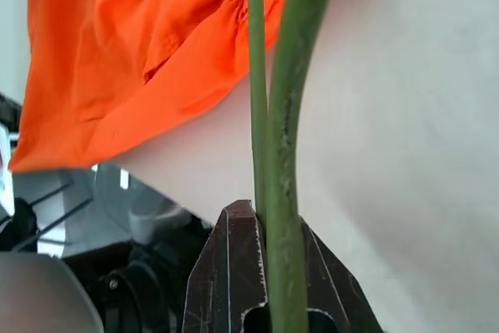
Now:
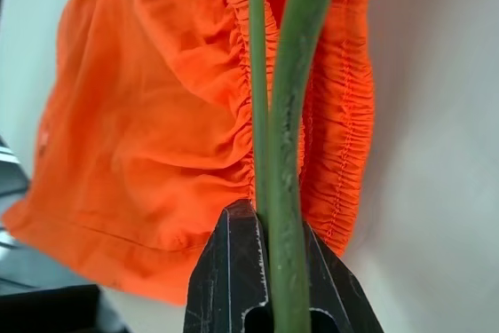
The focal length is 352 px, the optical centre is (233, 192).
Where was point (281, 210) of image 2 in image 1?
moved
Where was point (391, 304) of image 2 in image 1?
[385, 3]
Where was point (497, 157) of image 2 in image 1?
out of view
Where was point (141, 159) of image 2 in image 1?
[121, 6]
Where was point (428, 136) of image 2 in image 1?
out of view
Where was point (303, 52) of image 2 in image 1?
on the gripper
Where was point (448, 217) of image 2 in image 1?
out of view
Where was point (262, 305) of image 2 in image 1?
on the gripper
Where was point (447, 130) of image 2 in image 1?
out of view
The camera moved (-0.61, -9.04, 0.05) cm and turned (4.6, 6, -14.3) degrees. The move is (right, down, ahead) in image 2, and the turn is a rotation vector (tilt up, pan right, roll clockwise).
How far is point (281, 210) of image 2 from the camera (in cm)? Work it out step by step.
In image 1: it moved, so can't triangulate
Estimated depth ≈ 6.8 cm
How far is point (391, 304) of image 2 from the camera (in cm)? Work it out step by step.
In image 1: (385, 3)
Lens distortion: small
Without the rotation = (385, 3) rotated by (-4.6, -6, 14.3) degrees = (374, 80)
Shift in y = 80 - 304 = -224 px
Pixels from centre = 80 - 192 = -112 px
Depth = (focal length * move down - pixels from centre * move ahead) / shift = (352 * (-9.04) - (-112) * 0.05) / (-224) = (-3182.08 - (-5.6)) / (-224) = -3176.48 / (-224) = 14.2 cm
